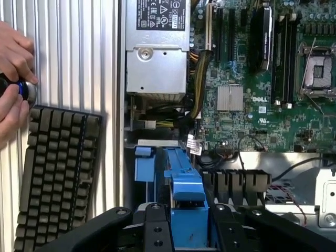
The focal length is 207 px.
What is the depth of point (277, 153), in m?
0.38
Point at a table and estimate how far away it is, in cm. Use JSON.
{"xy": [74, 53], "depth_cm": 38.3}
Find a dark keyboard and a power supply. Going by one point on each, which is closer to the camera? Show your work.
Dark keyboard: pixel (53, 178), depth ≈ 36.2 cm
Power supply: pixel (157, 58), depth ≈ 21.5 cm
Compare the depths: 21.5 < 36.2
Closer: power supply
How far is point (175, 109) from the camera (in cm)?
34.3
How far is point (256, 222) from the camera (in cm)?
9.8
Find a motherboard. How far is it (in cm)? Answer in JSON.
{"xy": [262, 120], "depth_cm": 36.6}
